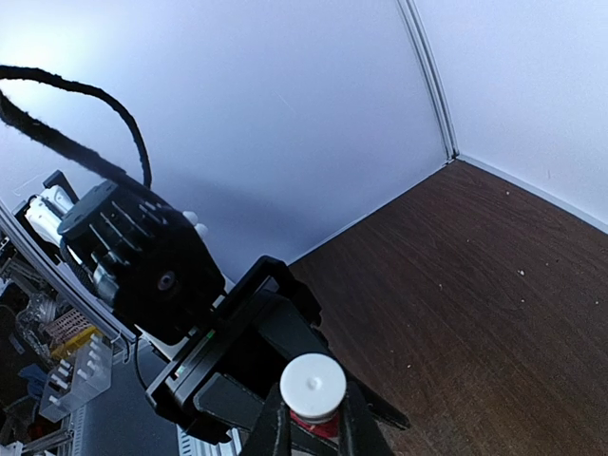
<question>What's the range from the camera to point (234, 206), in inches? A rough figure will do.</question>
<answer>27</answer>
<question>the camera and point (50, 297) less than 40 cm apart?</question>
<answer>No</answer>
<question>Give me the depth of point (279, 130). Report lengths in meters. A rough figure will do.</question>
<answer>0.65</answer>
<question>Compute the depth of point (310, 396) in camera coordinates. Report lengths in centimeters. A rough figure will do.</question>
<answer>7</answer>
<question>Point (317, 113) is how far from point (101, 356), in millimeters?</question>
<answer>808</answer>
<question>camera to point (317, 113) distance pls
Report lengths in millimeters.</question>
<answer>660</answer>
